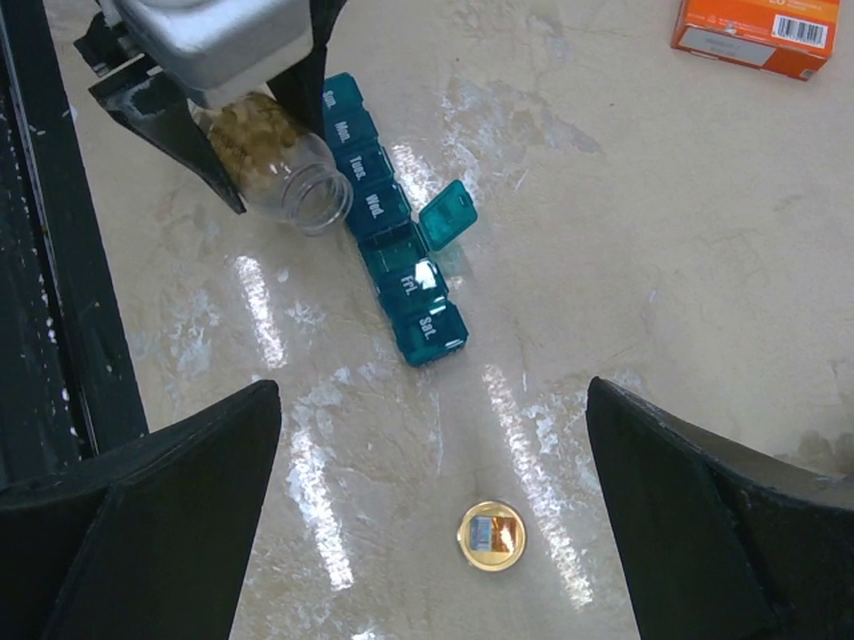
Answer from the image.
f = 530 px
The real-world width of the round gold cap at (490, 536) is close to 37 mm.
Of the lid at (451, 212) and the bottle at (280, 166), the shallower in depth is the bottle.
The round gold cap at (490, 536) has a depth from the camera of 288 mm.
